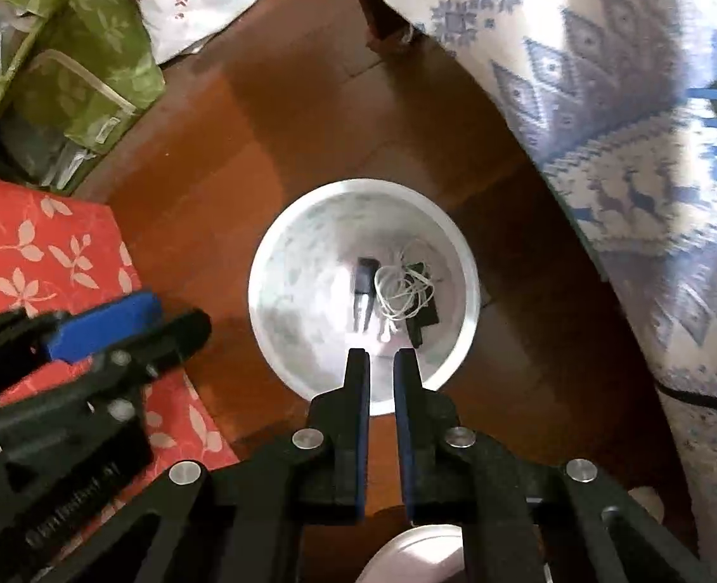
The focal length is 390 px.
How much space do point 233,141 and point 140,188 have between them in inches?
7.76

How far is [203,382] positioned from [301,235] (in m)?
0.329

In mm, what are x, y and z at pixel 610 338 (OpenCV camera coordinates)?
(315, 64, 417)

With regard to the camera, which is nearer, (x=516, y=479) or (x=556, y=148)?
(x=516, y=479)

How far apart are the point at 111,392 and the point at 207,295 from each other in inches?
18.68

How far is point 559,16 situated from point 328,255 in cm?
35.6

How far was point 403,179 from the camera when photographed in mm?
477

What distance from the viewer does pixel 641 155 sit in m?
0.096

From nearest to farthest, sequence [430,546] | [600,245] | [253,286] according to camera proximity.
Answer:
[600,245] < [253,286] < [430,546]

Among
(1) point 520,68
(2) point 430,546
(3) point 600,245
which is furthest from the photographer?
(2) point 430,546

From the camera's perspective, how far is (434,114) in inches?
18.42

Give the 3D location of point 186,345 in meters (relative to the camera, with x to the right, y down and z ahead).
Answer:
(-0.063, 0.020, 0.133)

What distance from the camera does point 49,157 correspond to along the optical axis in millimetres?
528

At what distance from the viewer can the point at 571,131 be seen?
0.382 feet

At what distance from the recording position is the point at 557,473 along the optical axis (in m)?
0.067

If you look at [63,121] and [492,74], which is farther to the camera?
[63,121]

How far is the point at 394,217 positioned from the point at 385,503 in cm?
38.1

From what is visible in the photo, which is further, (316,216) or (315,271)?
(315,271)

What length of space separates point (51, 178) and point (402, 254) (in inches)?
27.27

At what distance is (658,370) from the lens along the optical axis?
0.135m

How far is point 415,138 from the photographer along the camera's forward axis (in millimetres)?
474

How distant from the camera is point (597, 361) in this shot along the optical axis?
42.1cm

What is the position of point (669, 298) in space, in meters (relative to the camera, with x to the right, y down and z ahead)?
(0.116, 0.005, 0.112)
